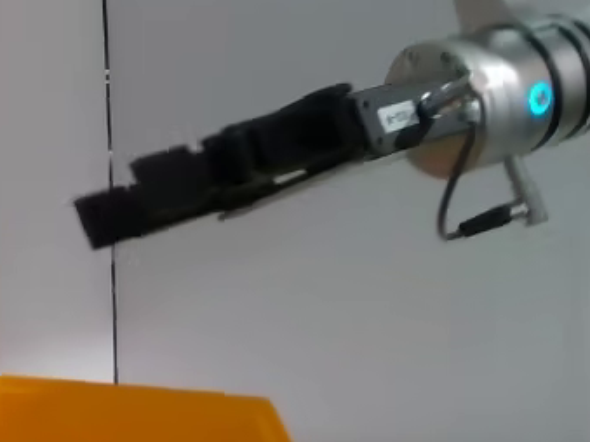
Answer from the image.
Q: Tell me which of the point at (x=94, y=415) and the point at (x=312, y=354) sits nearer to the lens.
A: the point at (x=94, y=415)
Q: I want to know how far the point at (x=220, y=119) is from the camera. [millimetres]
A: around 883 millimeters
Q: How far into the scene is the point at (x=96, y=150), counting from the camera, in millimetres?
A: around 887 millimeters
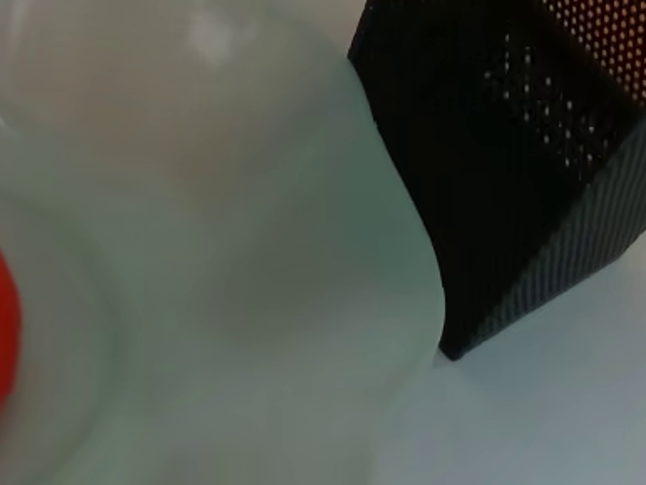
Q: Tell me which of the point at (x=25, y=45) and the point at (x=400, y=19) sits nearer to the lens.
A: the point at (x=400, y=19)
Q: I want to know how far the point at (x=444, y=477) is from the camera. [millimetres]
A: around 255 millimeters
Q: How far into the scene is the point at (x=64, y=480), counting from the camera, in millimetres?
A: around 234 millimeters
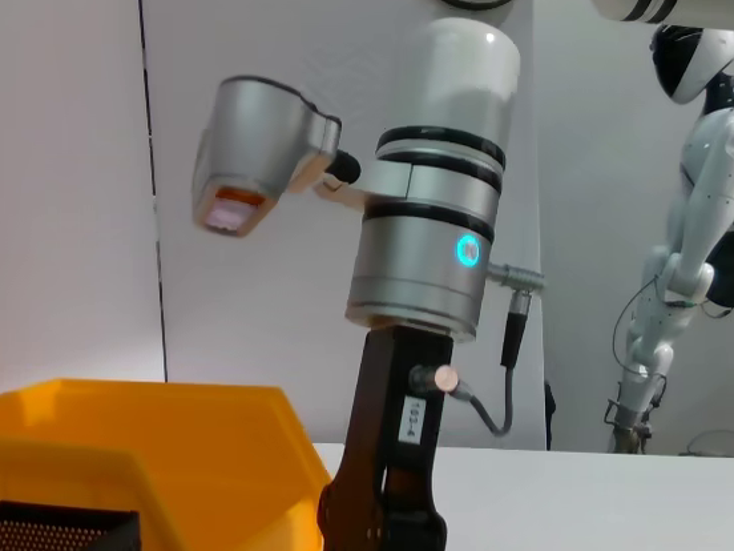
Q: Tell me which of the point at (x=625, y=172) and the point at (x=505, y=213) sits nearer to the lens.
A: the point at (x=505, y=213)
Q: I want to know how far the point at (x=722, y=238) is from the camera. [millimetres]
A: around 1871 millimeters
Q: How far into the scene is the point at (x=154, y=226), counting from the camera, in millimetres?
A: around 869 millimeters
